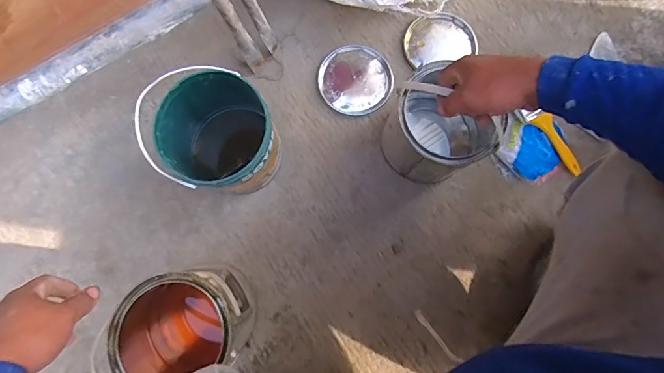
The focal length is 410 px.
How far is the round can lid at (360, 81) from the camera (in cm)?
84.1
